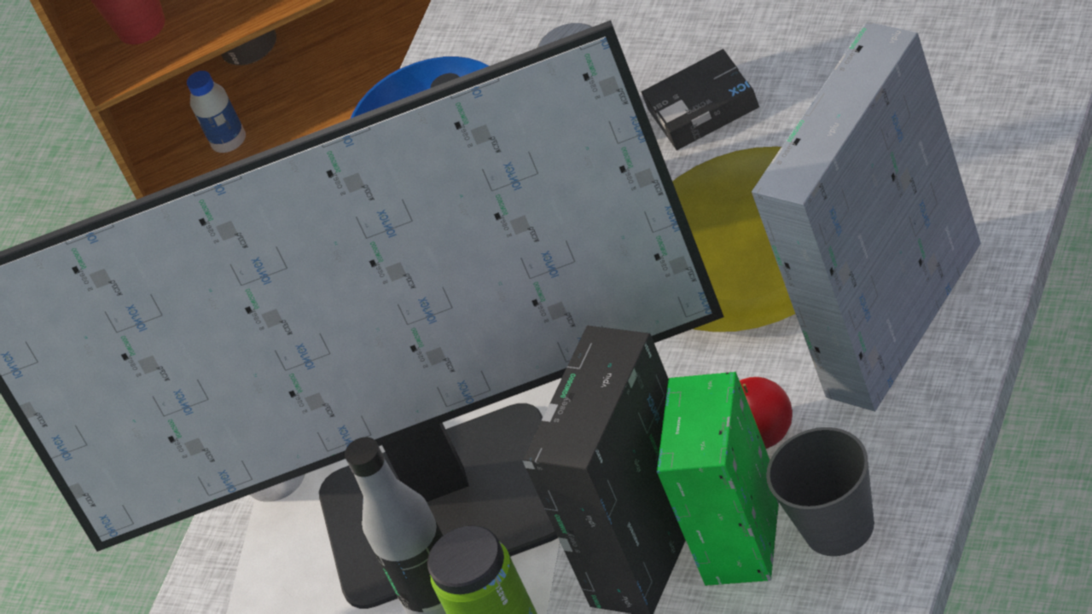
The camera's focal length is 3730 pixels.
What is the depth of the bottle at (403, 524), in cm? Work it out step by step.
True size ~ 5.8 cm
Opposite edges: (369, 542), (430, 511)
Size in pixels = sqrt((430 - 369)**2 + (542 - 511)**2) = 68 px
Distance from the camera = focal length * true size / size in pixels = 3730 * 5.8 / 68 = 318.1 cm
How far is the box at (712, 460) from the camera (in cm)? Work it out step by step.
True size ~ 19.1 cm
Opposite edges: (695, 375), (737, 582)
Size in pixels = sqrt((737 - 695)**2 + (582 - 375)**2) = 211 px
Distance from the camera = focal length * true size / size in pixels = 3730 * 19.1 / 211 = 337.6 cm
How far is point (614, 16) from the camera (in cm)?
377.1
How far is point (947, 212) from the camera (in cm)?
335.5
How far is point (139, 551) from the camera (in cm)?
441.7
